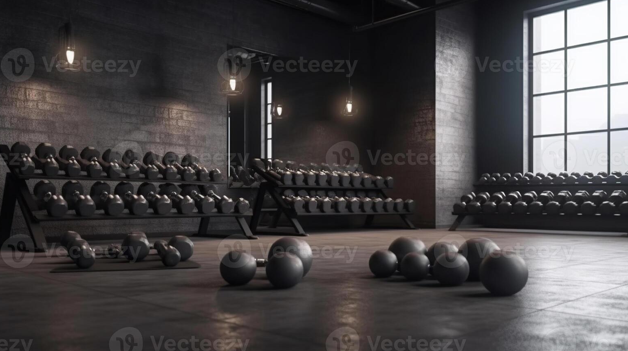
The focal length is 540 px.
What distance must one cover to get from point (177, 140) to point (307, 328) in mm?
6333

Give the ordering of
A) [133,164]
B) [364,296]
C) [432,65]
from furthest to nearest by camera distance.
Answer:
[432,65] > [133,164] > [364,296]

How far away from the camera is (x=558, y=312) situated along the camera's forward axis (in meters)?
2.24

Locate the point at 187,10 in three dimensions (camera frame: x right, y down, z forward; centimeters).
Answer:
(-189, -247, 812)

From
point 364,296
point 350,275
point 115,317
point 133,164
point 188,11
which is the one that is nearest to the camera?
point 115,317

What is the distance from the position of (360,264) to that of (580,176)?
6150mm

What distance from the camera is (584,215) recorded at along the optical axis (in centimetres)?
805

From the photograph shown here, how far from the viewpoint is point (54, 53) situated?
22.1ft

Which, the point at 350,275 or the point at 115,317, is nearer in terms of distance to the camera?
the point at 115,317

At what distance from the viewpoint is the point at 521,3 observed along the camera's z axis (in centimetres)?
1008

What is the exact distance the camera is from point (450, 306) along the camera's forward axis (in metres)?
2.38

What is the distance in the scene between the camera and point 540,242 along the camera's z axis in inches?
248

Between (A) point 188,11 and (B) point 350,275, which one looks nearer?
(B) point 350,275

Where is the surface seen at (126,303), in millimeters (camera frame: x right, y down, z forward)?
(-841, 573, 2445)

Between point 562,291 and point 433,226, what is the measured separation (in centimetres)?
695

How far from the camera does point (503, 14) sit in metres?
10.3

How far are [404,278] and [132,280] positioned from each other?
5.22 ft

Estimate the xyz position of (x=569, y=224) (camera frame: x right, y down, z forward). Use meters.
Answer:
(4.48, 0.86, 9.50)

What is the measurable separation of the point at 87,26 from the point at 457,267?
19.9ft

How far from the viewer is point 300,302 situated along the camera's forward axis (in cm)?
247

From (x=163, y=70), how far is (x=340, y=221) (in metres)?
4.35

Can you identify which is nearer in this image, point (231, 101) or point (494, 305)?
point (494, 305)

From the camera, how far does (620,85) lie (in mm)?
8923
